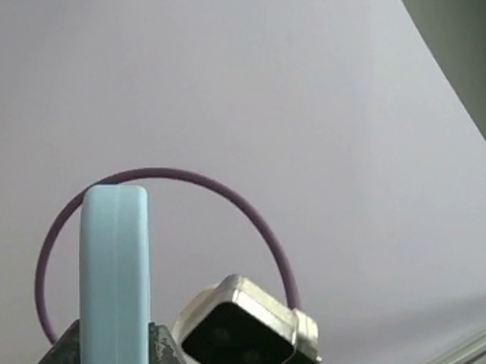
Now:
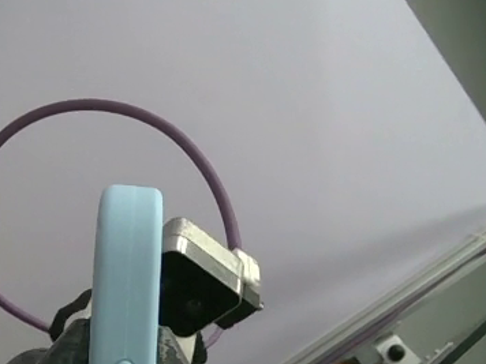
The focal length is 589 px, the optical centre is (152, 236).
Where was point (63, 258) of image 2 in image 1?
hidden
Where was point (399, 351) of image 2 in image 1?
out of view
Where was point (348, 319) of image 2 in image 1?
out of view
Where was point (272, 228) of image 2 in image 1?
[308, 291]
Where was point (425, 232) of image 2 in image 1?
[461, 307]
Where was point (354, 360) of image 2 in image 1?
out of view
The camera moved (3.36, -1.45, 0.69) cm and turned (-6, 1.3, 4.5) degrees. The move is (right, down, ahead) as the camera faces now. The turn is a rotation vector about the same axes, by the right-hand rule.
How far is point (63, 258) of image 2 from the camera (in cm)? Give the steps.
Same point in image 1: hidden, so can't triangulate
Depth by eye ≈ 79.1 cm
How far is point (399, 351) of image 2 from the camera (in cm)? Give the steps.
Same point in image 1: out of view, so can't triangulate
Depth by eye ≈ 80.8 cm
